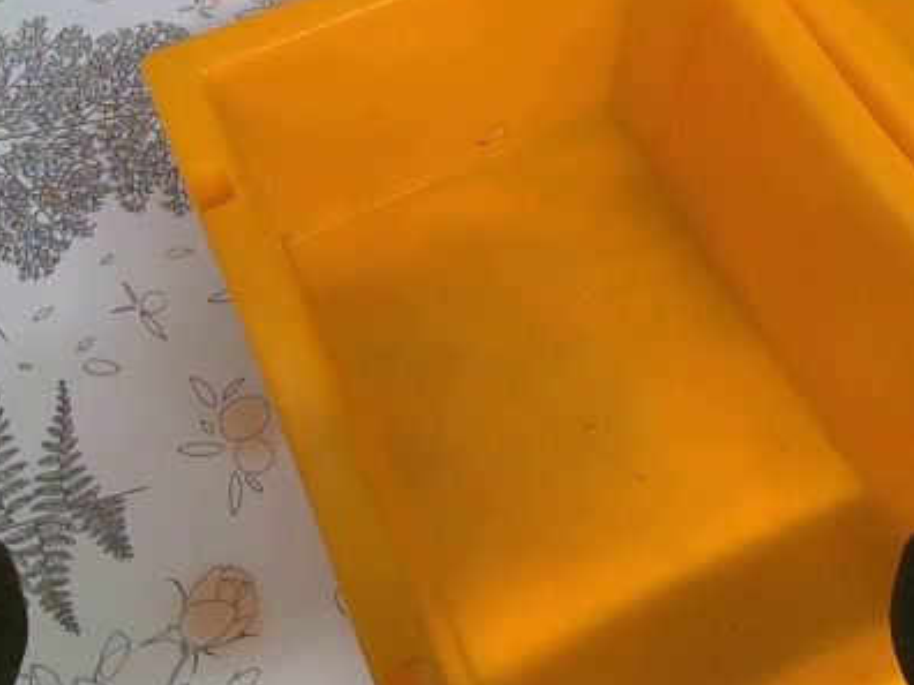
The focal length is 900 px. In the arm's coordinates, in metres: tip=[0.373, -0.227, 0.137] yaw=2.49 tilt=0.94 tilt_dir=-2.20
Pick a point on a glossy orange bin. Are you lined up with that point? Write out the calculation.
Glossy orange bin: at (631, 342)
Spot straight below the gripper: (470, 653)
Gap right in the picture ≈ 0.042 m
Gap up in the picture ≈ 0.071 m
Picture right, in the arm's axes = (cos(yaw), sin(yaw)) = (cos(2.49), sin(2.49)) = (-0.795, 0.606)
Picture up, in the arm's axes = (-sin(yaw), cos(yaw)) = (-0.606, -0.795)
Move = gap right * picture right + gap up * picture up = 0.042 * (-0.795, 0.606) + 0.071 * (-0.606, -0.795) = (-0.076, -0.031) m
New position = tip + move = (0.373, -0.227) + (-0.076, -0.031) = (0.297, -0.258) m
Length of the move = sqrt((-0.076)^2 + (-0.031)^2) = 0.082 m
Lined up (within 0.02 m)? 0.082 >= 0.02, so no
